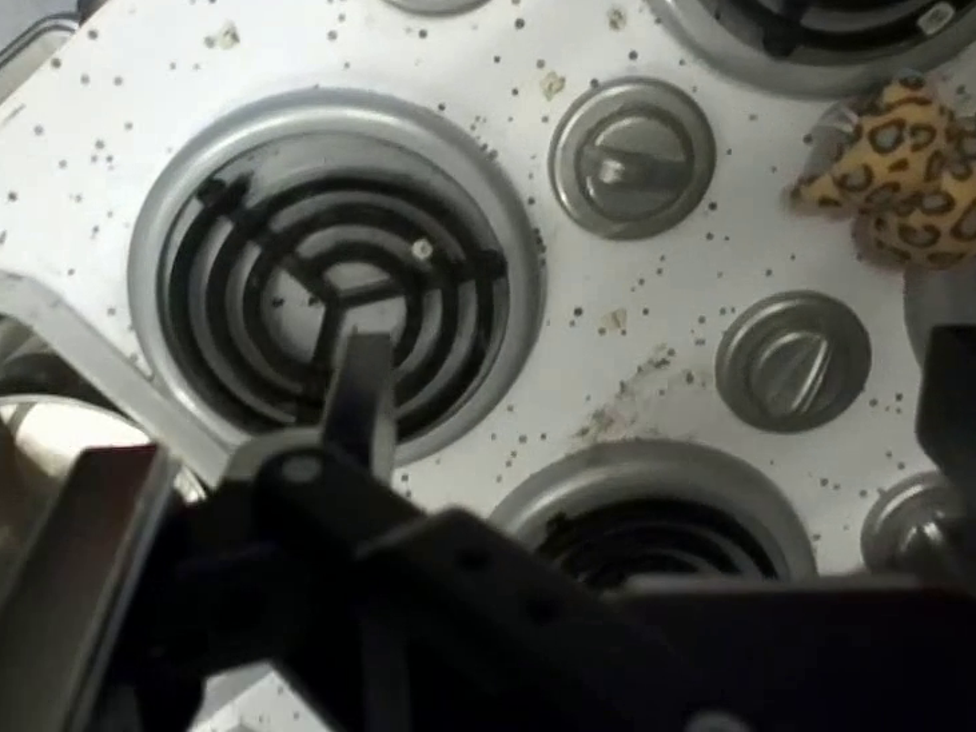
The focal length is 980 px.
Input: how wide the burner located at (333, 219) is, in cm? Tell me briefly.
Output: The width across the burner located at (333, 219) works out to 13.2cm.
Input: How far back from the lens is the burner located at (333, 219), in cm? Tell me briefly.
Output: The burner located at (333, 219) is at a depth of 30.7cm.
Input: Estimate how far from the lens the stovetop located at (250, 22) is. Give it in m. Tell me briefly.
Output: Along the camera's viewing axis, the stovetop located at (250, 22) is 0.297m out.
